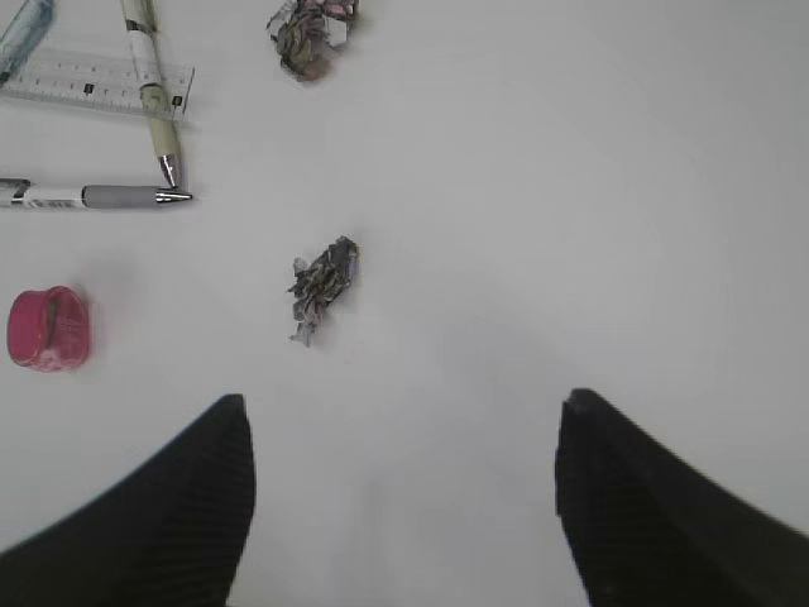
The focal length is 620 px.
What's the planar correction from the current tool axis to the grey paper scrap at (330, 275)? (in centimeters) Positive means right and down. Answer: -3, 5
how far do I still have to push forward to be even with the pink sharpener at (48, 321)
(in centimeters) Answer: 16
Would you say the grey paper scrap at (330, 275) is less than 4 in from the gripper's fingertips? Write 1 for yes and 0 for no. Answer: 0
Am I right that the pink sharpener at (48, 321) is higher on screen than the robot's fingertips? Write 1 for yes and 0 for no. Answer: 1
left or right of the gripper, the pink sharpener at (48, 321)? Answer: left
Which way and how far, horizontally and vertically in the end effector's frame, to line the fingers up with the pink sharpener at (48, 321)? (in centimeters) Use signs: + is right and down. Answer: -16, 7
